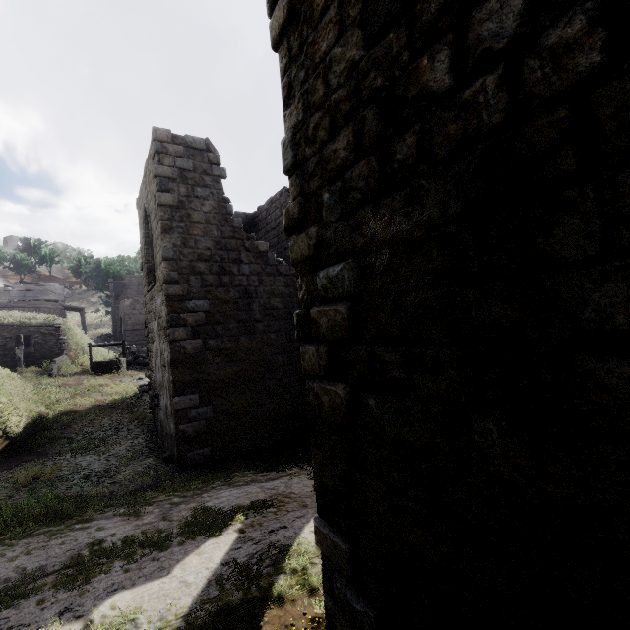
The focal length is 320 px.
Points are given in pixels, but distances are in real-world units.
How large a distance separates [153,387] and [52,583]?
9215 millimetres

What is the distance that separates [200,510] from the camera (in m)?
6.75

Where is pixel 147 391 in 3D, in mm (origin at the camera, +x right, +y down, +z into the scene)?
(-9599, 4363, 18016)

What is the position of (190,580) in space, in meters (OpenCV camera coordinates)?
(-1.90, 4.06, 4.82)

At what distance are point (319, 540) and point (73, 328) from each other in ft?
90.8

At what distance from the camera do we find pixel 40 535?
5906 mm

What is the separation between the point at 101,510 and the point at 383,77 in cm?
914

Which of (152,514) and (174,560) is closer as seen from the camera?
(174,560)

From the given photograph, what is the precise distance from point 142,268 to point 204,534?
11658 millimetres

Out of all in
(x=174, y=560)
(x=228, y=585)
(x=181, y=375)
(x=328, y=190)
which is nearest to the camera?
(x=328, y=190)

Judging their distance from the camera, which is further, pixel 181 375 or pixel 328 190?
pixel 181 375

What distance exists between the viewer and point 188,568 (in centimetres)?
505

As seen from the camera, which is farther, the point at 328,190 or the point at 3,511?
the point at 3,511

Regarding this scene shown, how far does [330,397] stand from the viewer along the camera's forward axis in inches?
132

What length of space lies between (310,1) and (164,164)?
7.98 m

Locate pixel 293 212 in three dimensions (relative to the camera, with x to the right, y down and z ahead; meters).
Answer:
(-0.25, -1.22, 3.73)

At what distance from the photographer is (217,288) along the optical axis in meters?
10.4

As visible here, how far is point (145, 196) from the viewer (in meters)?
12.2

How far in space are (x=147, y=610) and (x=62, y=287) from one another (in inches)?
1945

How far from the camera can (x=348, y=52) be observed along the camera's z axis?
9.43 ft

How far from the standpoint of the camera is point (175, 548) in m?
5.58

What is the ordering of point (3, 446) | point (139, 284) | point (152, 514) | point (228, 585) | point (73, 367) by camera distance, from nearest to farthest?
point (228, 585) < point (152, 514) < point (3, 446) < point (73, 367) < point (139, 284)

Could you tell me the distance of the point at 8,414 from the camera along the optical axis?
37.6 feet
